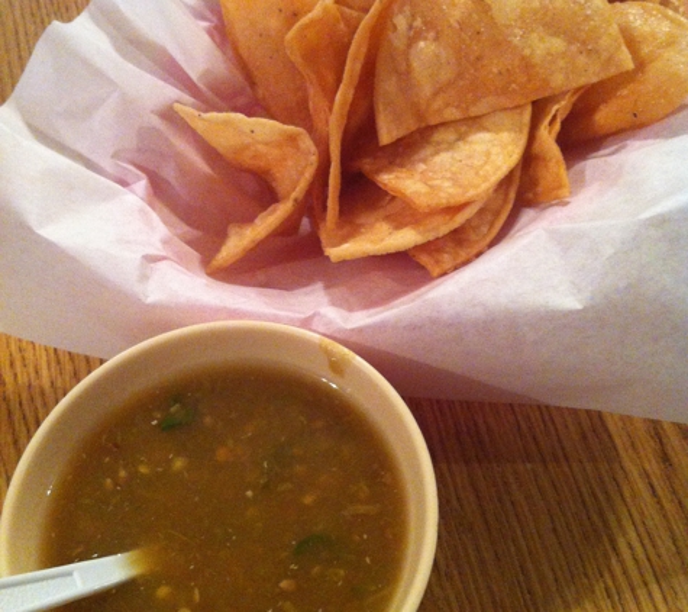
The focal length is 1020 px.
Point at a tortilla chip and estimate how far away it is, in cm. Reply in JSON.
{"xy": [451, 158], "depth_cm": 33.5}
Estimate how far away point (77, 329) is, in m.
0.333
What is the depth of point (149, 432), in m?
0.302
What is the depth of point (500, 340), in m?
0.310
